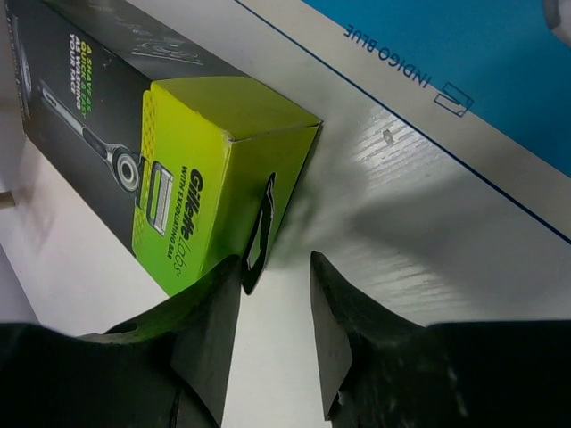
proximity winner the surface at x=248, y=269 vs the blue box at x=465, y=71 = blue box at x=465, y=71
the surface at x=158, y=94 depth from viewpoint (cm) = 13.2
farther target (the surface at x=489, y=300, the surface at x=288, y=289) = surface at x=288, y=289
